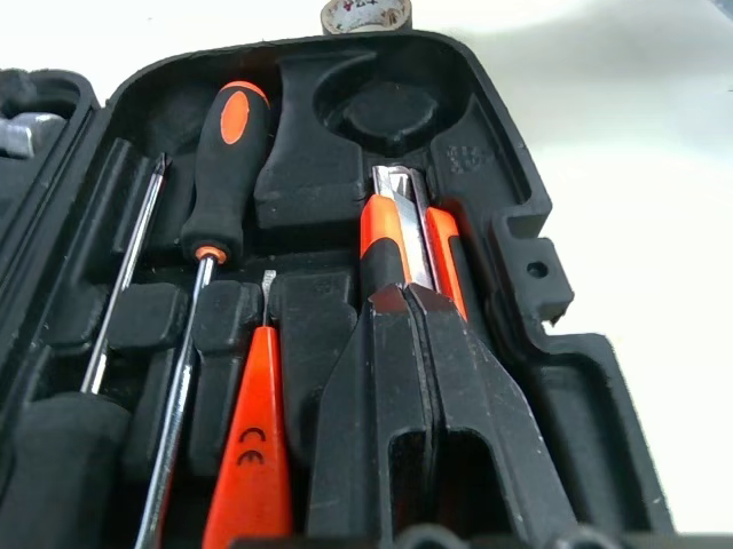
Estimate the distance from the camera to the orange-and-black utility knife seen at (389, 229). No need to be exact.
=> Around 12 cm.
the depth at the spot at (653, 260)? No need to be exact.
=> Around 14 cm.
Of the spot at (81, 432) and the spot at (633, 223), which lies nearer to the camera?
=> The spot at (81, 432).
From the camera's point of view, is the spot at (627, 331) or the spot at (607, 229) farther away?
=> The spot at (607, 229).
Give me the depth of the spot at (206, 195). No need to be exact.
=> Around 14 cm.
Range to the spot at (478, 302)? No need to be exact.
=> Around 12 cm.
